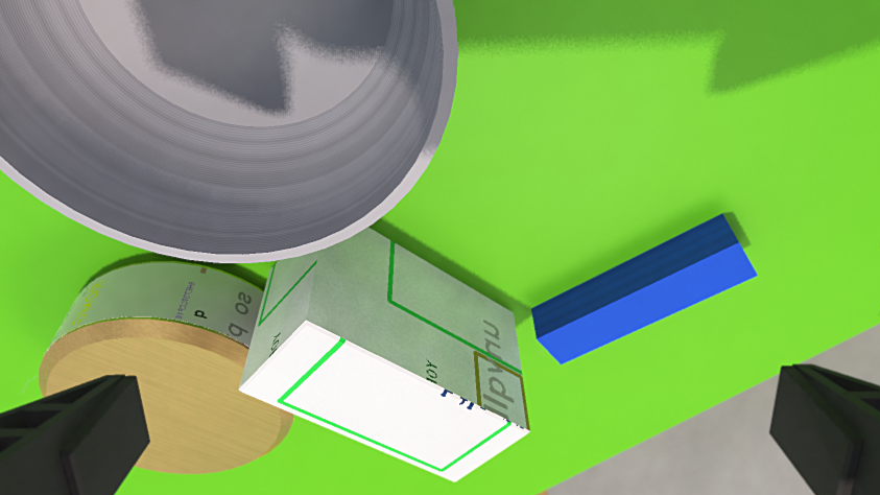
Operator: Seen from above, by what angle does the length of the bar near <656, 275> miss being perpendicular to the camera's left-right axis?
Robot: 55°.
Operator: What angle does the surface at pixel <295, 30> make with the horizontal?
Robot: 0°.
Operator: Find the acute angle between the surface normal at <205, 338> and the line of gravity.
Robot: 45°.
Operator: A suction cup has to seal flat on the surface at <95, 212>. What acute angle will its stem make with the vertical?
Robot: 89°.
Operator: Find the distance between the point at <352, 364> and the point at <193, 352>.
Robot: 0.06 m.
